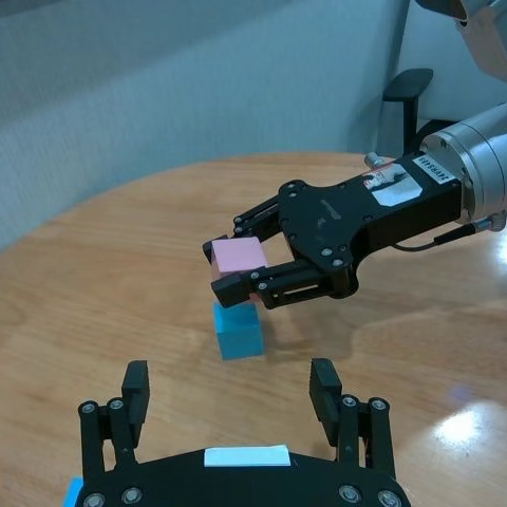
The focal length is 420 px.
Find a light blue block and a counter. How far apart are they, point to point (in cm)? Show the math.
Light blue block: pixel (239, 329), depth: about 27.5 cm
Counter: pixel (60, 316), depth: about 36.0 cm
Difference in the image plane: about 14.8 cm
Depth difference = 36.0 - 27.5 = 8.5 cm
Distance = sqrt(difference in the image plane^2 + depth difference^2) = sqrt(14.8^2 + 8.5^2) = 17.1 cm
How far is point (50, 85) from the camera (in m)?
0.45
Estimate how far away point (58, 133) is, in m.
0.48
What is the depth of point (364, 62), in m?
1.08
